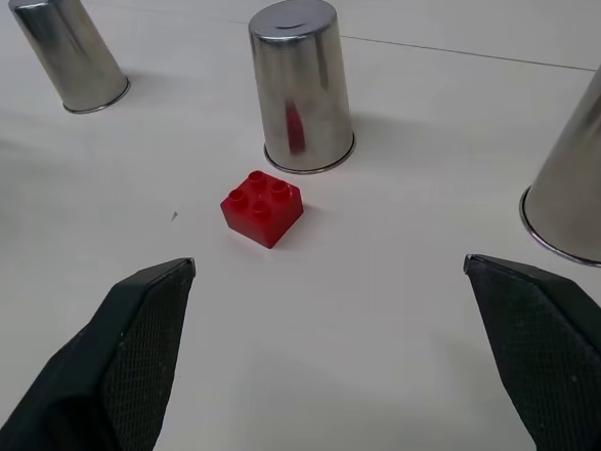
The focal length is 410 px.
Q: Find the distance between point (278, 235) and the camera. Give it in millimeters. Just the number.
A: 216
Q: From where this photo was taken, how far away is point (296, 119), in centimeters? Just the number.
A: 22.7
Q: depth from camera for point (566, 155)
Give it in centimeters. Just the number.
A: 17.9
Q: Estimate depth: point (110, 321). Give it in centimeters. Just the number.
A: 6.5
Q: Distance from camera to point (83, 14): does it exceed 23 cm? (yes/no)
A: Yes
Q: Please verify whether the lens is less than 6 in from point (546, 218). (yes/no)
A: No
